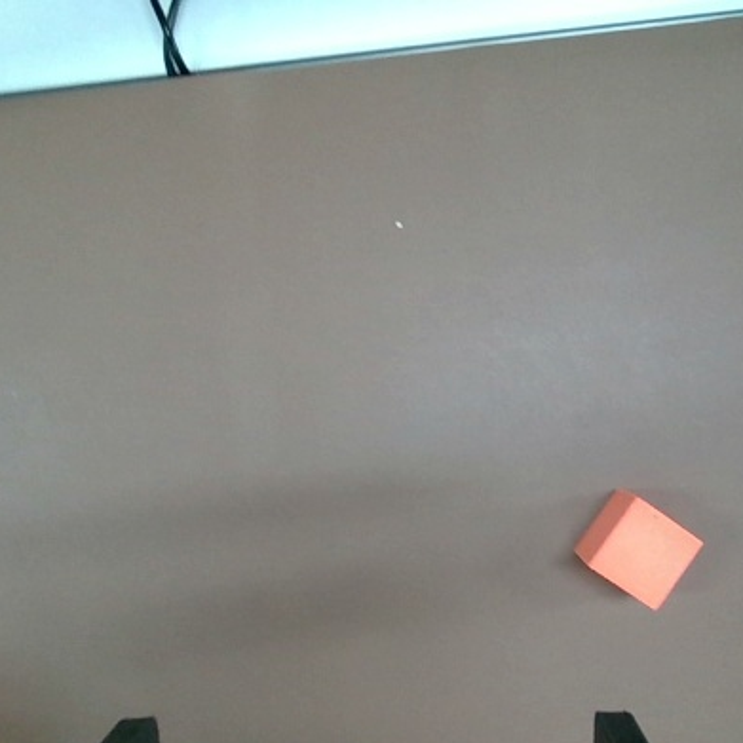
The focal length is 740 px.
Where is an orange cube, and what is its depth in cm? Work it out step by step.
Location: (635, 546)
Endpoints: (594, 518), (679, 577)
Size in the image = √((679 − 594)² + (577 − 518)²) = 103 px
True size ≈ 7.6 cm
Distance from the camera = focal length × true size / size in the image = 740 × 7.6 / 103 = 54.6 cm
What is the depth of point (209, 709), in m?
0.602
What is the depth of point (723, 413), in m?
0.583
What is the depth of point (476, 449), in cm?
58.8
